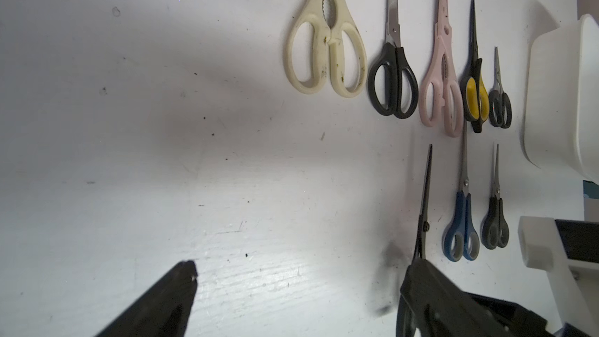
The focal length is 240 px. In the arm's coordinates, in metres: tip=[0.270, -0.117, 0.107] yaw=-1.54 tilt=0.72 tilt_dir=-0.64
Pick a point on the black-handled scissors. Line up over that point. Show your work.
Black-handled scissors: at (391, 59)
Spot straight below the gripper: (243, 216)
Error right in the picture ≈ 0.148 m
Error up in the picture ≈ 0.137 m
Picture right, in the arm's axes = (cos(yaw), sin(yaw)) = (cos(-1.54), sin(-1.54)) = (0.031, -1.000)
Picture up, in the arm's axes = (-sin(yaw), cos(yaw)) = (1.000, 0.031)
Move = error right × picture right + error up × picture up = 0.148 × (0.031, -1.000) + 0.137 × (1.000, 0.031) = (0.142, -0.144) m
Target = tip + move = (0.270, -0.117) + (0.142, -0.144) = (0.412, -0.261) m
Length of the move = √(0.142² + (-0.144)²) = 0.202 m
Lined up before moving (within 0.02 m)? 0.202 ≥ 0.02, so no
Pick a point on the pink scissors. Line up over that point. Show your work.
Pink scissors: at (440, 75)
Spot straight below the gripper: (243, 216)
Error right in the picture ≈ 0.234 m
Error up in the picture ≈ 0.135 m
Picture right, in the arm's axes = (cos(yaw), sin(yaw)) = (cos(-1.54), sin(-1.54)) = (0.031, -1.000)
Picture up, in the arm's axes = (-sin(yaw), cos(yaw)) = (1.000, 0.031)
Move = error right × picture right + error up × picture up = 0.234 × (0.031, -1.000) + 0.135 × (1.000, 0.031) = (0.142, -0.230) m
Target = tip + move = (0.270, -0.117) + (0.142, -0.230) = (0.412, -0.347) m
Length of the move = √(0.142² + (-0.230)²) = 0.270 m
Lined up before moving (within 0.02 m)? 0.270 ≥ 0.02, so no
